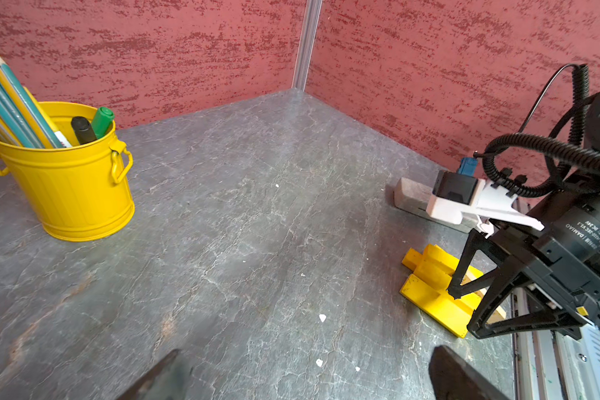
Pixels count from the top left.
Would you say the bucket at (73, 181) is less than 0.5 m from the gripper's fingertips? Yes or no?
yes

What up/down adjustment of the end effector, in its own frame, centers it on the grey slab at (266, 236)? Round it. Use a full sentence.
The TCP, moving up or down in the end effector's frame to center on the grey slab at (266, 236), needs to go 0.10 m down.

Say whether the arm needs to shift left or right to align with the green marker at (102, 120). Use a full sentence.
From the hand's current position, the green marker at (102, 120) is to the left.

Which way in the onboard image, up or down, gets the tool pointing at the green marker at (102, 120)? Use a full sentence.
To face the green marker at (102, 120) head-on, the arm should shift in its camera frame up.

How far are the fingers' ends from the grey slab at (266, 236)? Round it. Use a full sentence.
Measured from the fingertips, the grey slab at (266, 236) is 0.29 m away.

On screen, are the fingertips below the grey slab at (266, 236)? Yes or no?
Yes.

